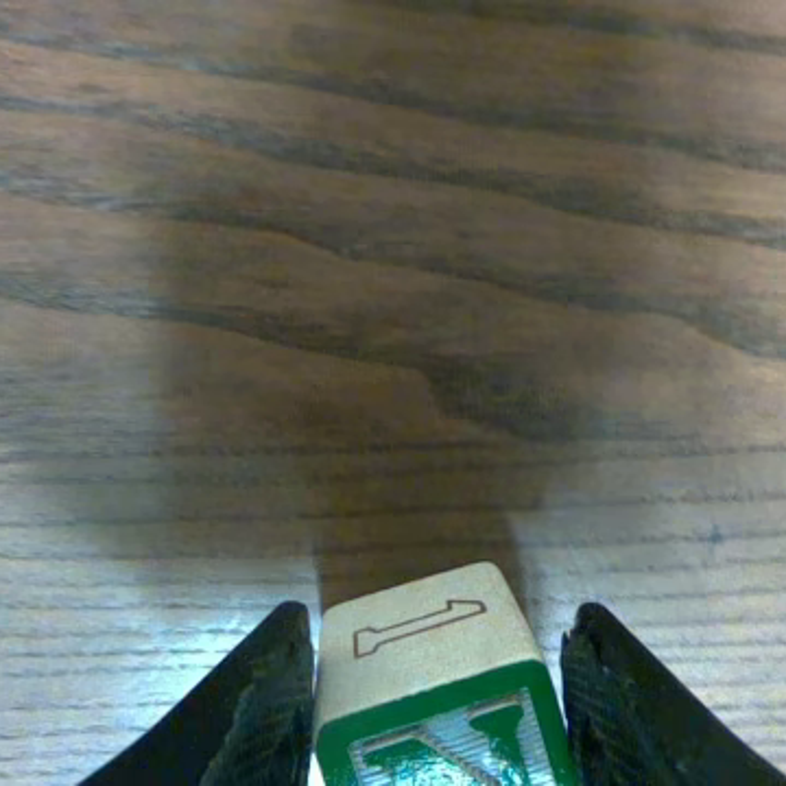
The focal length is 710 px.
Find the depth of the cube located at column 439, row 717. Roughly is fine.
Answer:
I'd say 3 in.
